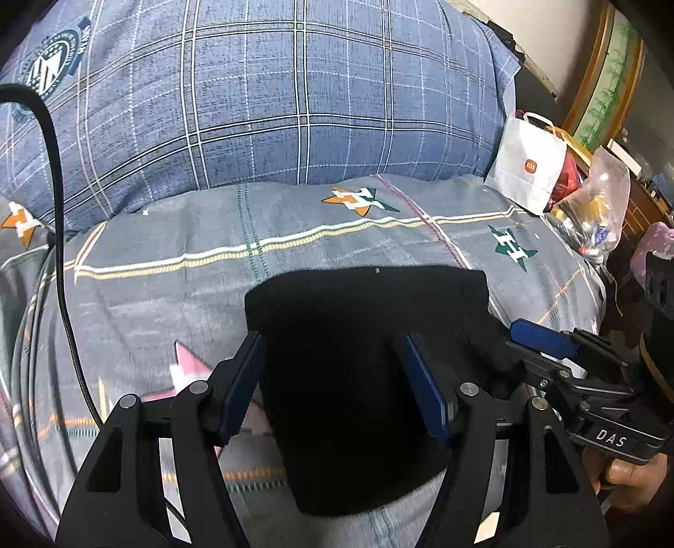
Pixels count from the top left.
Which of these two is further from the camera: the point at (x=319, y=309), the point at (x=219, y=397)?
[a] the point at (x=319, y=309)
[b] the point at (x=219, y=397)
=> [a]
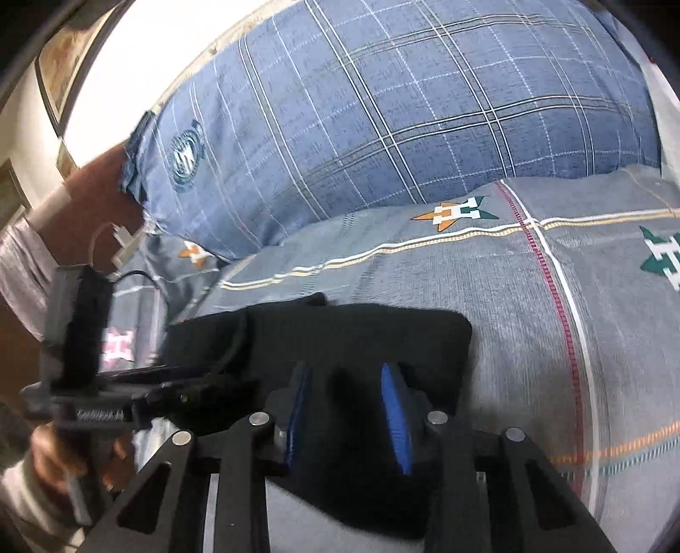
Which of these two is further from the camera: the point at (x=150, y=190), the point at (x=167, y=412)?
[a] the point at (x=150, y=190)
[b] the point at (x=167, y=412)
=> [a]
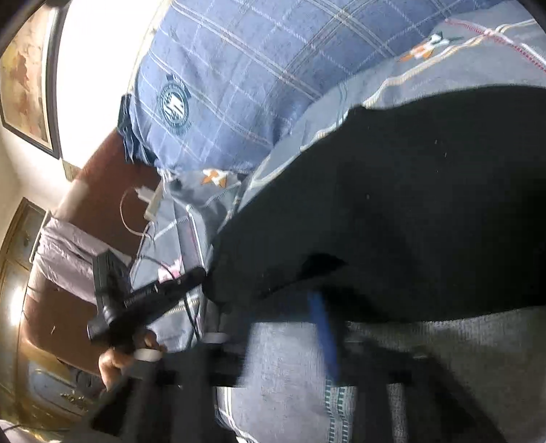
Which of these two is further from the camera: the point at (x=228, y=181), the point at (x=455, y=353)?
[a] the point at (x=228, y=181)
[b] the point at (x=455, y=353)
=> [a]
